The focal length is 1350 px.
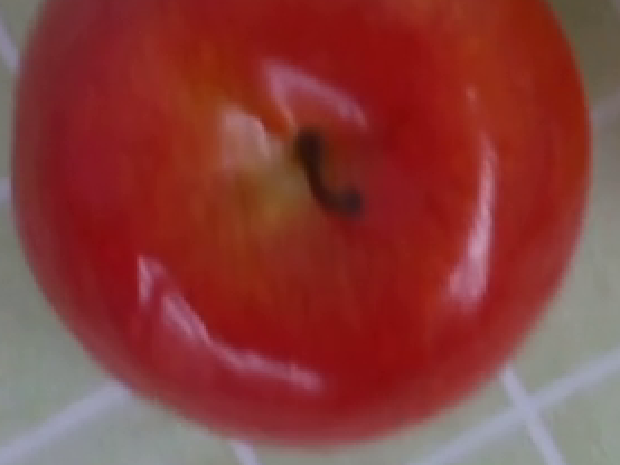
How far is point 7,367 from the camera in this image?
0.876 feet

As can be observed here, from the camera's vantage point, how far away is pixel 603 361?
0.258 meters

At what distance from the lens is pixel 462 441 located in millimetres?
261

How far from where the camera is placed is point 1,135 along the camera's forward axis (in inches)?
10.39

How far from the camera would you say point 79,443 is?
0.881ft

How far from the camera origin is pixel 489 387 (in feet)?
0.858

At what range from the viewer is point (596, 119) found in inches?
10.15
